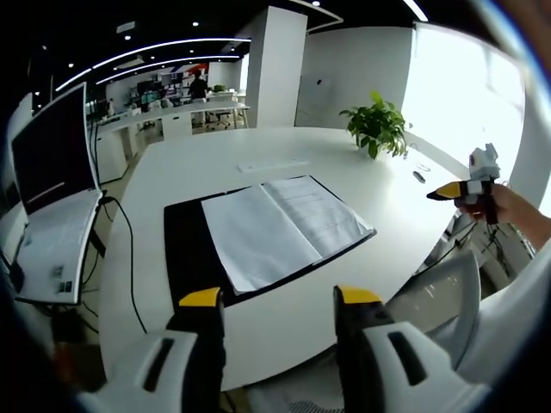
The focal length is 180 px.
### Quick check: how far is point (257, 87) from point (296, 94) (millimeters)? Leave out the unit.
743

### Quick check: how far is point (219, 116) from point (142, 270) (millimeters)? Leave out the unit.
4510

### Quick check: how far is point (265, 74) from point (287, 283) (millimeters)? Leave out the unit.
2994

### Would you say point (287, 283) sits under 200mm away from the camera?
no

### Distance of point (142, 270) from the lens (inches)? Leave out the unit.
11.0

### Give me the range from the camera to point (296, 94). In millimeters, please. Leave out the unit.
2787

